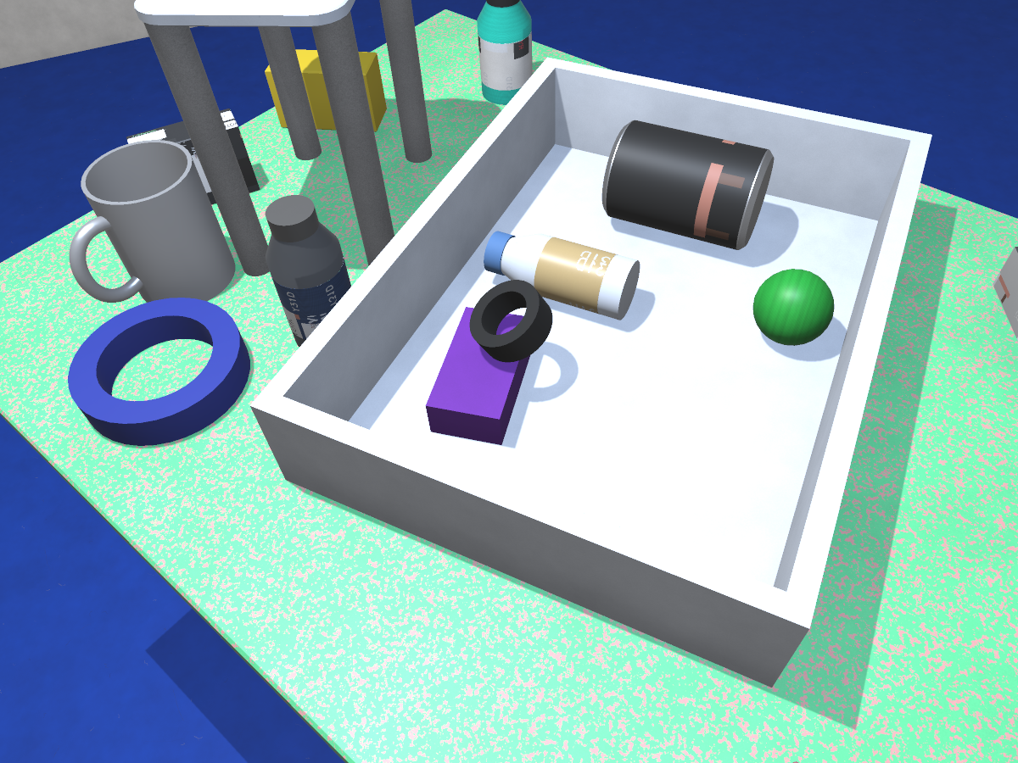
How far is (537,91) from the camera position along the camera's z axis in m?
0.624

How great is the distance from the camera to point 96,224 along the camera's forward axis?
0.523 metres

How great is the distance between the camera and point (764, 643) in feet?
1.199

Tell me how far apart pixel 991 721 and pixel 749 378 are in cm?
22.9

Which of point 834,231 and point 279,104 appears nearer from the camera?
point 834,231

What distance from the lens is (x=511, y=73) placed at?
723mm

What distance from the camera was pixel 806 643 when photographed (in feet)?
1.342

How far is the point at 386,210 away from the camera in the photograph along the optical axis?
0.556 metres

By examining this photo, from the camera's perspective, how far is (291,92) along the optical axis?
0.653 meters

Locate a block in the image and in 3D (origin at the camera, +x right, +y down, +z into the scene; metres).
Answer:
(475, 387), at (-0.021, 0.004, 0.488)

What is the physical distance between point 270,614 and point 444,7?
2455 mm

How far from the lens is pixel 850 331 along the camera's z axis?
50.6 centimetres

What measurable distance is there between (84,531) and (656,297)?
1169 mm

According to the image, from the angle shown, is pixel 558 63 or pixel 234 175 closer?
pixel 234 175

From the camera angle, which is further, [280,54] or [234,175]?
[280,54]

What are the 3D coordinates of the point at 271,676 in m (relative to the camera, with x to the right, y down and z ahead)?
(-0.123, 0.154, 0.409)

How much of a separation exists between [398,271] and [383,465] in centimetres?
15.2

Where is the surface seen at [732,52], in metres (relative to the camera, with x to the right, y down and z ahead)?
(0.638, -0.939, 2.249)
